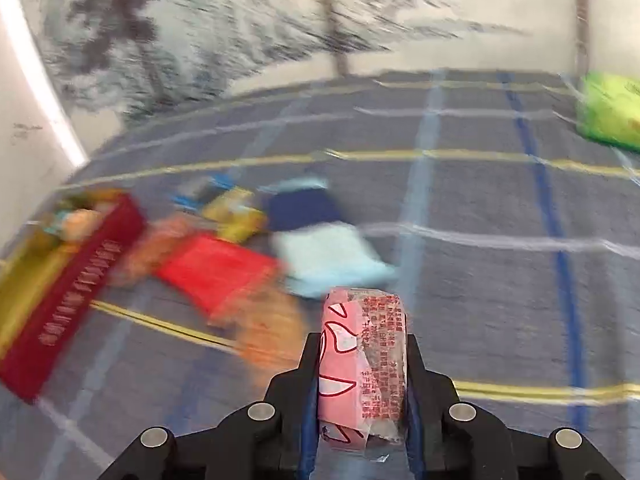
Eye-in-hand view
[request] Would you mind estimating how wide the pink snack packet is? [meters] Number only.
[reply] 0.024
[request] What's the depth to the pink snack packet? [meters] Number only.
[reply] 0.098
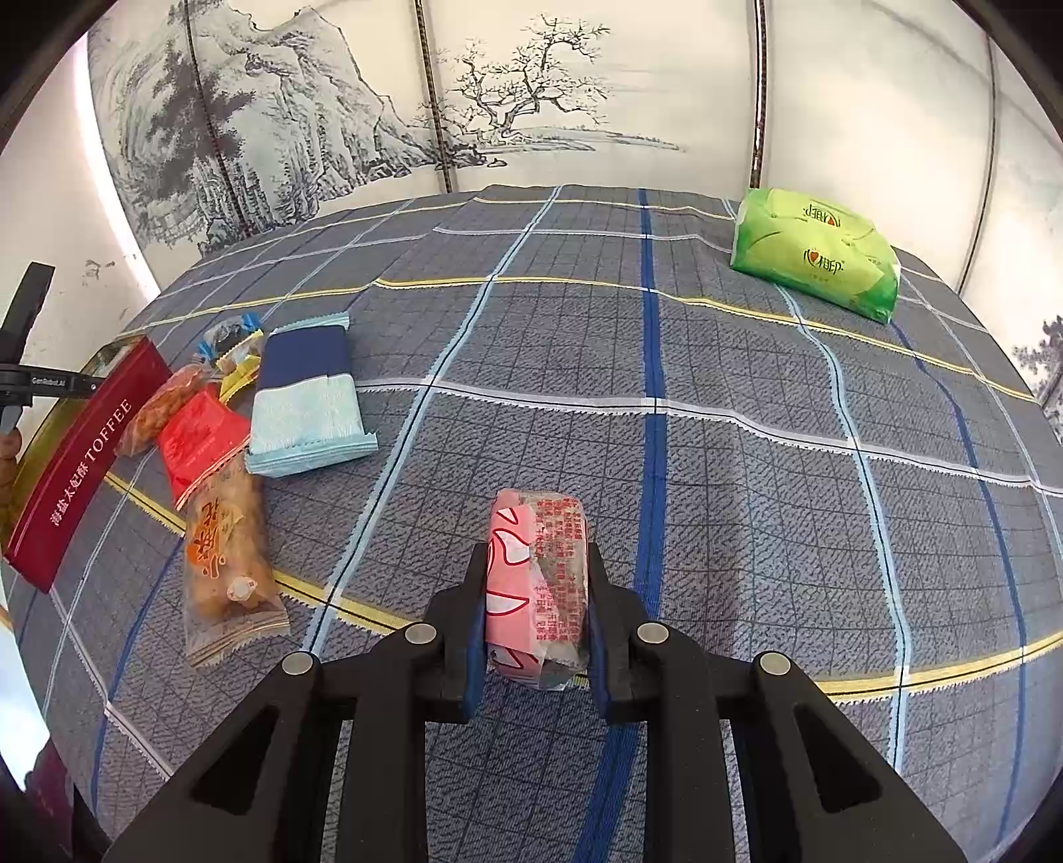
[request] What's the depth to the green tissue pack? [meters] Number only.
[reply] 0.213
